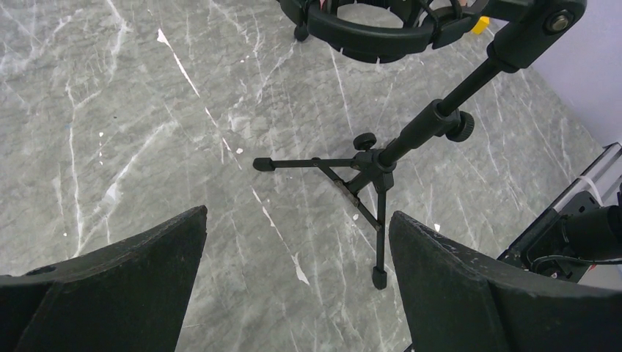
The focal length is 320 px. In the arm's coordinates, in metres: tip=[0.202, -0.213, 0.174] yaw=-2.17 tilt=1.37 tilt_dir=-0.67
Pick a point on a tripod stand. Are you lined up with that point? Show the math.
Tripod stand: pixel (525, 37)
Going straight down, the gripper lands at: (243, 274)
Gap right in the picture ≈ 0.088 m
Gap up in the picture ≈ 0.076 m
Picture right, in the arm's axes = (cos(yaw), sin(yaw)) = (cos(-2.17), sin(-2.17)) = (-0.564, -0.826)
Picture up, in the arm's axes = (-sin(yaw), cos(yaw)) = (0.826, -0.564)
Move = gap right × picture right + gap up × picture up = 0.088 × (-0.564, -0.826) + 0.076 × (0.826, -0.564) = (0.013, -0.116) m
Goal = tip + move = (0.202, -0.213) + (0.013, -0.116) = (0.215, -0.329) m
Length of the move = √(0.013² + (-0.116)²) = 0.117 m
Lined up (within 0.02 m)? 0.117 ≥ 0.02, so no
